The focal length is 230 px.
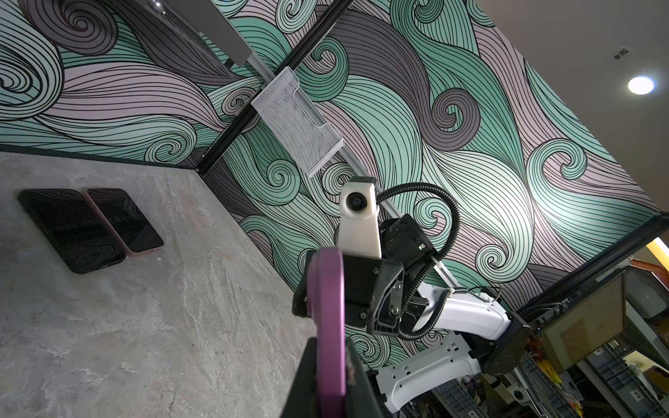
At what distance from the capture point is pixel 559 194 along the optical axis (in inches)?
26.09

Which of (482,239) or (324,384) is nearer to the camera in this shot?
(324,384)

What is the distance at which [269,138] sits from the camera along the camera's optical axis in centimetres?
80.7

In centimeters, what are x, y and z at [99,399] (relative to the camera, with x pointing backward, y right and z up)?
(-28.0, -27.6, -20.7)

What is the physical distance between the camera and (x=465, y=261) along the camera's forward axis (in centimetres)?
73.6

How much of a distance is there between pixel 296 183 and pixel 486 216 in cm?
60.7

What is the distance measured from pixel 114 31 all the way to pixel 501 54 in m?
0.893

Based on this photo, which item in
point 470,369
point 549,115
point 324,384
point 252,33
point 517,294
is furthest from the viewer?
point 517,294

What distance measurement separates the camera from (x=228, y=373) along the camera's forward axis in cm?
42.2

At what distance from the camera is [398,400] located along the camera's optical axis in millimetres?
454

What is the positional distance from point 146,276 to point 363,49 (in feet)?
2.567

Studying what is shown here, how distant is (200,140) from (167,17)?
1.656ft

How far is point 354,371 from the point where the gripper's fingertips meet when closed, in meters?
0.023

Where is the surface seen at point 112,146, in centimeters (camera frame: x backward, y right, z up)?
(-55.1, -51.0, 15.3)

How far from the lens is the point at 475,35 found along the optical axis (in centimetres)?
65.9

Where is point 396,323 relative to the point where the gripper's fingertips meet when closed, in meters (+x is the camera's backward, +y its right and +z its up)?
(-0.125, 0.063, -0.043)

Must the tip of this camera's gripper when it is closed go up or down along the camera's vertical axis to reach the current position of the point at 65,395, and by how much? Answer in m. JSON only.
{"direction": "down", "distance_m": 0.138}

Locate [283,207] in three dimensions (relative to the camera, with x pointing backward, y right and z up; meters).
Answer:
(-0.827, -0.163, 0.024)

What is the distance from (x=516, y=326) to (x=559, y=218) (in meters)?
0.463

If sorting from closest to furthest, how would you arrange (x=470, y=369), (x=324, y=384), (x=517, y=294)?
(x=324, y=384)
(x=470, y=369)
(x=517, y=294)

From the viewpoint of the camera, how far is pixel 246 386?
43.4cm

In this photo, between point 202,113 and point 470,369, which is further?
point 202,113

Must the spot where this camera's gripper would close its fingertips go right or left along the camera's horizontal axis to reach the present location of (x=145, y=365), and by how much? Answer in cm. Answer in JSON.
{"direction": "left", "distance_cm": 26.4}

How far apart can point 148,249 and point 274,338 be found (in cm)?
32.5

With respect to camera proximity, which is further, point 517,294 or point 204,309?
point 517,294

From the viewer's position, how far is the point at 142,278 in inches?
16.29

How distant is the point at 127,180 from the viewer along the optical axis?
0.531 metres
